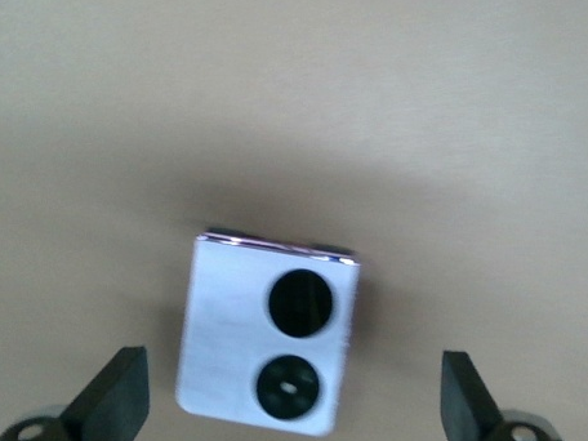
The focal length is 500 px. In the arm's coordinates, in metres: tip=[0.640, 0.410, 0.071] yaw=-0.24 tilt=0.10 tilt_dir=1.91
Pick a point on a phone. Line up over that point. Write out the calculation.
Phone: at (266, 352)
Where the gripper would land: (314, 309)
Error right in the image ~ -0.022 m
Error up in the image ~ -0.020 m
Image right, in the arm's axes = (cos(yaw), sin(yaw)) = (cos(-0.24), sin(-0.24)) = (0.971, -0.238)
Image up, in the arm's axes = (-sin(yaw), cos(yaw)) = (0.238, 0.971)
Move = error right * image right + error up * image up = -0.022 * (0.971, -0.238) + (-0.020) * (0.238, 0.971) = (-0.026, -0.014) m
New position = tip + move = (0.640, 0.410) + (-0.026, -0.014) = (0.614, 0.396) m
Length of the move = sqrt((-0.026)**2 + (-0.014)**2) = 0.030 m
Lined up before the move (within 0.02 m)? 0.030 >= 0.02, so no
